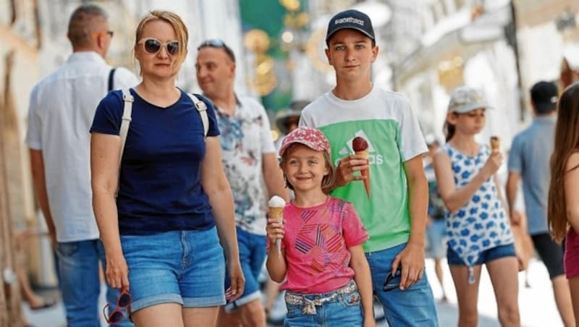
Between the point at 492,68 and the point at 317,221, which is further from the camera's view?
the point at 492,68

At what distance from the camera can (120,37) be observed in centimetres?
5252

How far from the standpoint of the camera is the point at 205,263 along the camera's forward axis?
8301 millimetres

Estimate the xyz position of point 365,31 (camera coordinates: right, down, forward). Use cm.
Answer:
(31, -54, 855)

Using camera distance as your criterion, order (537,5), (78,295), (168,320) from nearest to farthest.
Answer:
(168,320) → (78,295) → (537,5)

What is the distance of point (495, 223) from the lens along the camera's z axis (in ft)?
38.8

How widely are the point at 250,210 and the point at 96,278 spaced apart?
3.67ft

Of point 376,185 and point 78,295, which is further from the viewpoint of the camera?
point 78,295

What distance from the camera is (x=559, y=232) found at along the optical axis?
31.7 feet

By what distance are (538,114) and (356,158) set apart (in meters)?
6.05

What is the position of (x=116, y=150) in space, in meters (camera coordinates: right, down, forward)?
(-0.67, -0.05, 8.06)

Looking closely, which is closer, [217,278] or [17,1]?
[217,278]

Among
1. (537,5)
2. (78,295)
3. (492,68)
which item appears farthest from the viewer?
(492,68)

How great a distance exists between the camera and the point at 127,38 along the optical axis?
5295 cm

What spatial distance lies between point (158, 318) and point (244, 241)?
4.00 metres

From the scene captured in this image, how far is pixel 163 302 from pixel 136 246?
0.95 feet

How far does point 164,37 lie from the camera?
829 centimetres

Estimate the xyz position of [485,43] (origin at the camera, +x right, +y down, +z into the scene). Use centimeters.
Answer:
(383, -236, 4060)

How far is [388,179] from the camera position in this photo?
8654mm

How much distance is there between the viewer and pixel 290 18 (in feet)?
160

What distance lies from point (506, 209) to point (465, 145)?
26.7 inches

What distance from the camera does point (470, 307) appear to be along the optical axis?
11613 millimetres

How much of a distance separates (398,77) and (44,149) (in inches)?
1904
